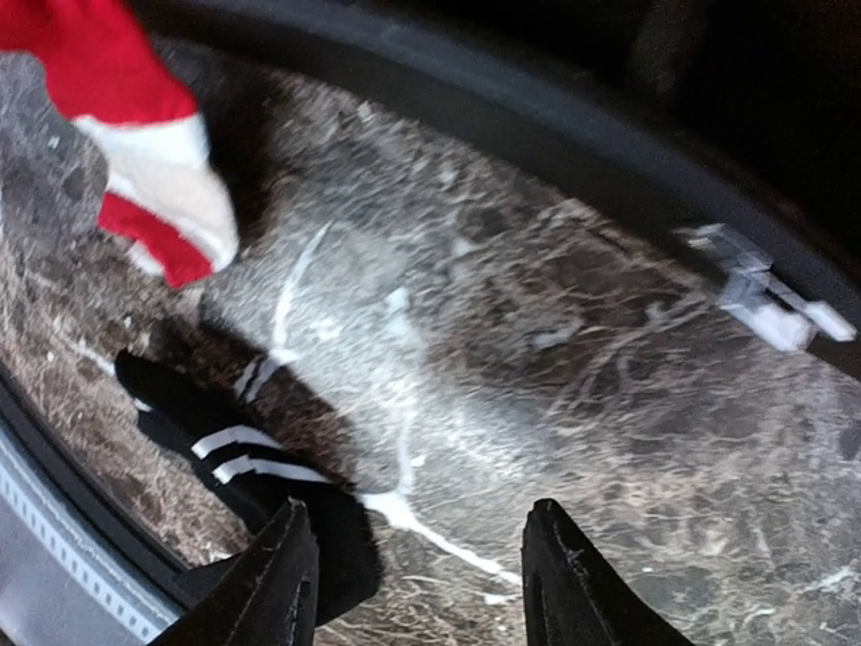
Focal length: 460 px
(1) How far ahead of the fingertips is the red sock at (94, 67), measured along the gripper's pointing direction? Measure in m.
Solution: 0.041
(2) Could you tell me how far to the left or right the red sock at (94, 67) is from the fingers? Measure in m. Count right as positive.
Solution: -0.082
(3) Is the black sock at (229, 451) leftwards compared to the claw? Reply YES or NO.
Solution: YES
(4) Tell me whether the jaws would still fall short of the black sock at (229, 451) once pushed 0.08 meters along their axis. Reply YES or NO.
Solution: NO
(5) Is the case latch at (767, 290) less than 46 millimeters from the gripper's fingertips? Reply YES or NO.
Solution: NO
